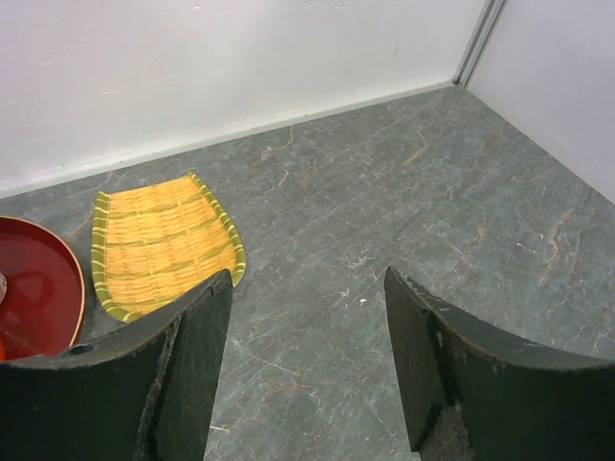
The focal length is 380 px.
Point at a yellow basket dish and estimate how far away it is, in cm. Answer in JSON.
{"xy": [165, 235], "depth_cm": 48.9}
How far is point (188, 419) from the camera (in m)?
0.098
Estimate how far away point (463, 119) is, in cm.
74.7
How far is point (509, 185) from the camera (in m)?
0.638
